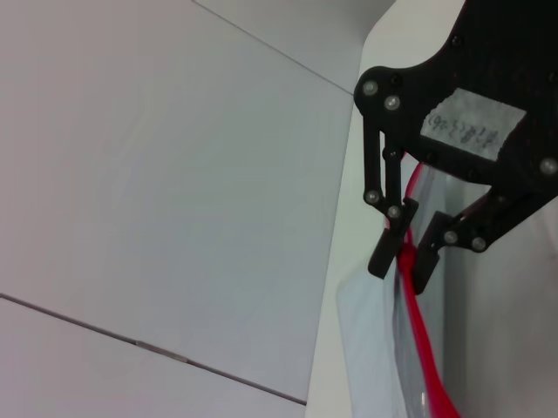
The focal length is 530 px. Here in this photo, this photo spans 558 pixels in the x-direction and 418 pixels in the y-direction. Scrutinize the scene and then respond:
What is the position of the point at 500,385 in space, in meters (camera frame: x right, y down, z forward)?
(0.120, 0.092, 0.284)

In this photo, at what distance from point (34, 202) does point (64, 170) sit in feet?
0.12

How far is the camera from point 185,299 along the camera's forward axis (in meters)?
0.45

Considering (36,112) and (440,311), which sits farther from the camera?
(36,112)

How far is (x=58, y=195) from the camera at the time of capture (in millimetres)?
428

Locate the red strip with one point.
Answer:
[427,349]

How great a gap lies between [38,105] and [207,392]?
0.902ft

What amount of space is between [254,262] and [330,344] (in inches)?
3.97

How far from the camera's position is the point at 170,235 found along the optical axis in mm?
462

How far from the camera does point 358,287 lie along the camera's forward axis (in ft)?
1.52

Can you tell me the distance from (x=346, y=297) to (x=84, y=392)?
227 millimetres

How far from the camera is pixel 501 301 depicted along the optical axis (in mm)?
309

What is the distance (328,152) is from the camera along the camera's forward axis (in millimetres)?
595

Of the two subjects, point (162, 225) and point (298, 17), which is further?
point (298, 17)

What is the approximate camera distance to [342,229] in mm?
546

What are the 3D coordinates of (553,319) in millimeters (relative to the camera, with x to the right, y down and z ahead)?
(142, 55, 273)

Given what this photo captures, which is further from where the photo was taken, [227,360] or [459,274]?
[227,360]

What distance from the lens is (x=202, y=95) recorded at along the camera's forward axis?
0.54 meters
